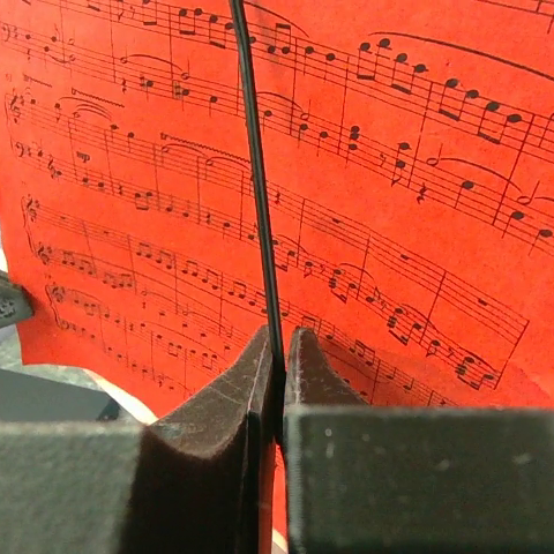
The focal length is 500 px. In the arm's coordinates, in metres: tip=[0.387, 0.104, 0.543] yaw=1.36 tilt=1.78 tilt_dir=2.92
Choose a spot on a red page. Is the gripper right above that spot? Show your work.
Red page: pixel (387, 173)
Where the gripper would land: (288, 337)
Offset right in the picture ≈ 0.028 m
Offset up in the picture ≈ -0.002 m
Picture right, in the arm's axes = (cos(yaw), sin(yaw)) = (cos(1.36), sin(1.36)) = (0.209, 0.978)
Picture up, in the arm's axes = (-sin(yaw), cos(yaw)) = (-0.978, 0.209)
Move = offset right × picture right + offset up × picture up = 0.028 × (0.209, 0.978) + (-0.002) × (-0.978, 0.209) = (0.008, 0.027) m
New position = tip + move = (0.387, 0.104) + (0.008, 0.027) = (0.395, 0.131) m
Distance to move = √(0.008² + 0.027²) = 0.028 m
Lined up (within 0.02 m)? 0.028 ≥ 0.02, so no
